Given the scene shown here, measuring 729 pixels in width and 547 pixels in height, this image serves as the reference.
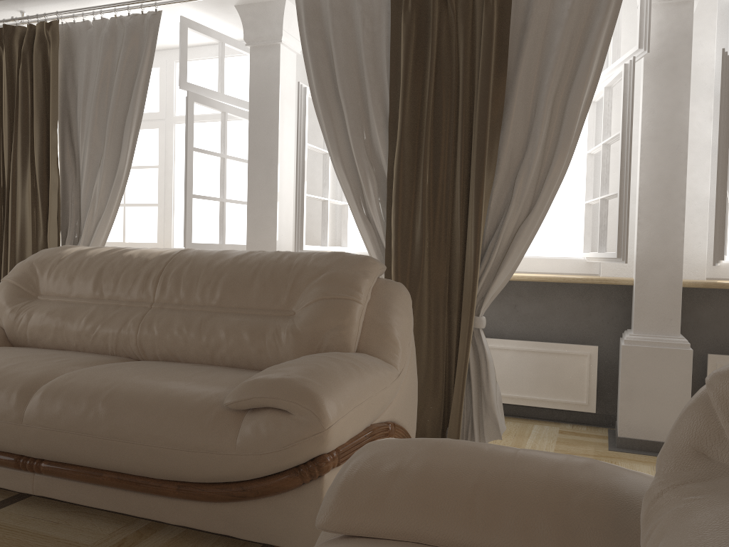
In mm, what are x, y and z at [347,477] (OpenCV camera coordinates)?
(-29, 340, 1052)

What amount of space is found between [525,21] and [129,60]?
7.14 ft

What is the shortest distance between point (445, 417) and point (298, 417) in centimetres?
140

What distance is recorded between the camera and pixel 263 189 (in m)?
3.67

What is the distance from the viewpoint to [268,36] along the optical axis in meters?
3.61

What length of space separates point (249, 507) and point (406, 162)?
65.7 inches

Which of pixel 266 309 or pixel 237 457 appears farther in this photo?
pixel 266 309

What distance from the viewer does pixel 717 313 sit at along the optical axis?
10.4ft

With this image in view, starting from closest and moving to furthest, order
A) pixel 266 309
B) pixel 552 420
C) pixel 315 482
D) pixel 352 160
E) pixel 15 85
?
1. pixel 315 482
2. pixel 266 309
3. pixel 352 160
4. pixel 552 420
5. pixel 15 85

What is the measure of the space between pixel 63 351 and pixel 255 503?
49.7 inches

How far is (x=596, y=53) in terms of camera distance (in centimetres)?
267

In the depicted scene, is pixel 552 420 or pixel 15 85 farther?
pixel 15 85

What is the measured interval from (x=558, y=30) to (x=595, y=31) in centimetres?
15

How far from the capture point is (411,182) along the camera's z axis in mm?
2881

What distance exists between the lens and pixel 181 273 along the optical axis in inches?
102

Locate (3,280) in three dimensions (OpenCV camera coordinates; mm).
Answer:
(-1648, 31, 2886)

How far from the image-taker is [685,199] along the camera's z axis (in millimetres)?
2898

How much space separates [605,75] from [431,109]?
104 cm

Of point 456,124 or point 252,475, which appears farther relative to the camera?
point 456,124

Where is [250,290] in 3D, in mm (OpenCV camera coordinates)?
(-439, 67, 2439)

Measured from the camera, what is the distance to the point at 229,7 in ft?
12.0

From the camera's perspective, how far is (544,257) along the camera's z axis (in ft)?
11.8

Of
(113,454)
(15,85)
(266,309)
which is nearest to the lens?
(113,454)
